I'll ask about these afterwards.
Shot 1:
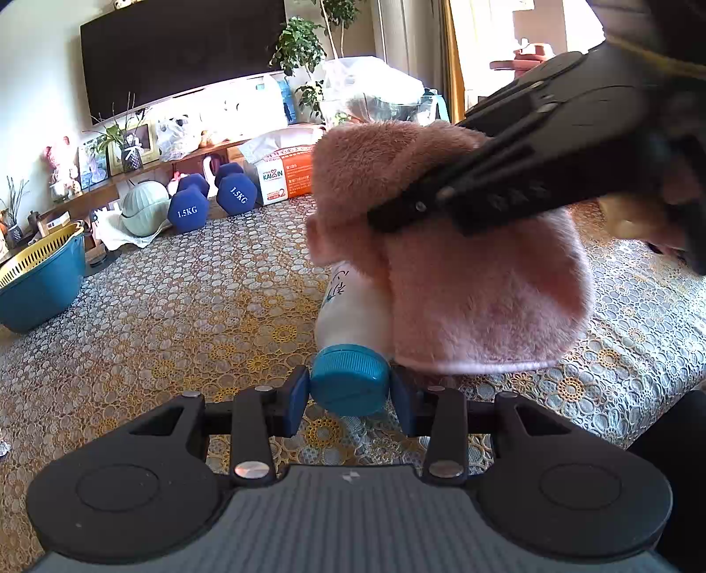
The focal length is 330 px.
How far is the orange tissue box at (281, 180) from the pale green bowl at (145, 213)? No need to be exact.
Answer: 9 in.
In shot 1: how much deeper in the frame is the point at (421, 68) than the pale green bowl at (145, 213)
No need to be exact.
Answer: 39 in.
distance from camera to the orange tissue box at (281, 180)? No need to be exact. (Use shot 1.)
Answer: 19 in.
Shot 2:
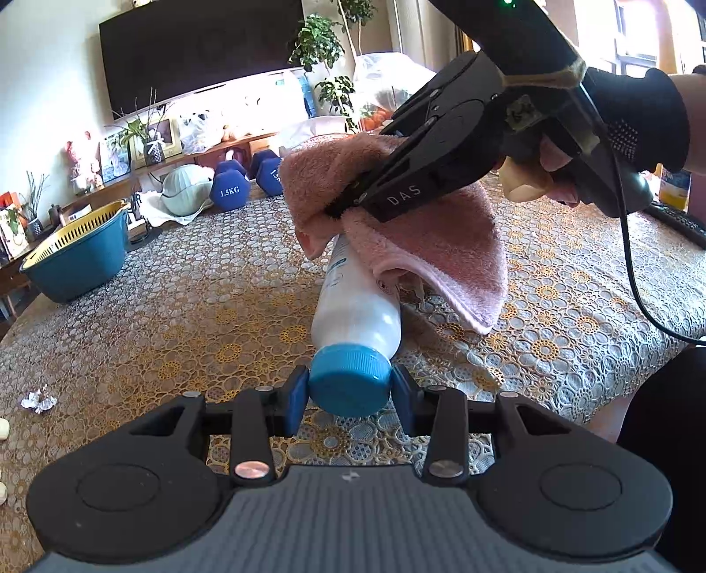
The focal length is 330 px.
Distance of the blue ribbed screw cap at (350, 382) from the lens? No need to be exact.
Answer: 5 in.
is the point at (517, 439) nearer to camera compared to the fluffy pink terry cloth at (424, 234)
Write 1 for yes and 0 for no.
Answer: 1
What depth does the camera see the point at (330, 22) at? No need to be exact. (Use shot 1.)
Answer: 53 in.
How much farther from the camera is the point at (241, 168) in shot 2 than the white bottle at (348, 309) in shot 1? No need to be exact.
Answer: 16 in.
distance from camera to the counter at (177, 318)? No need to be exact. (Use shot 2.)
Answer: 10 in.
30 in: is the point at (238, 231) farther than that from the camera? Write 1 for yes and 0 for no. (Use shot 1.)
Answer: 0
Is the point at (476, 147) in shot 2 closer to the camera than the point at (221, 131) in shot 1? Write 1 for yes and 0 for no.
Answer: 1
